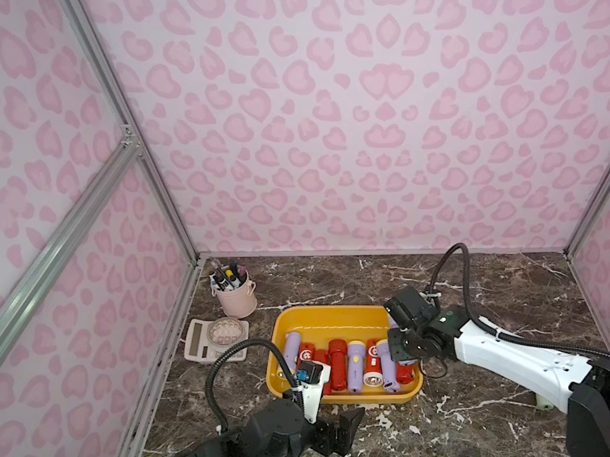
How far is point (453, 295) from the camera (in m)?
1.128
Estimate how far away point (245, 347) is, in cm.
52.0
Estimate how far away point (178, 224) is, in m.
1.146
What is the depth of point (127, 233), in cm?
95.9
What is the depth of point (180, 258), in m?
1.216
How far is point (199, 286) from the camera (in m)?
1.158
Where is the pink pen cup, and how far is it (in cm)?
(238, 302), 105.5 cm
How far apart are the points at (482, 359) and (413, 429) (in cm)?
37.8
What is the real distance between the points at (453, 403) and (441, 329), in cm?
38.4
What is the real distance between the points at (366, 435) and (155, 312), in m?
0.665
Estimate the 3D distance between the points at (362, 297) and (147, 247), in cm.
58.8
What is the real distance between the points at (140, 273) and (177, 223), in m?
0.199
